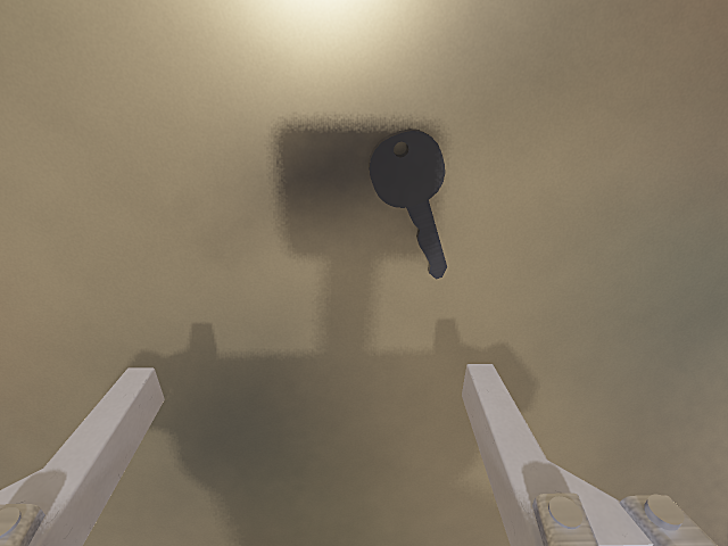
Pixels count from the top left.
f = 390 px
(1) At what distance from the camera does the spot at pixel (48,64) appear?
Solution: 9.2 cm
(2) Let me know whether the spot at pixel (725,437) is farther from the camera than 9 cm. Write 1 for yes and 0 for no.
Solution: 1
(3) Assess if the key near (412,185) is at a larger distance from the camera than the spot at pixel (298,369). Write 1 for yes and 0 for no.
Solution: 0
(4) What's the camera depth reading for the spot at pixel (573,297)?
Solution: 13.3 cm
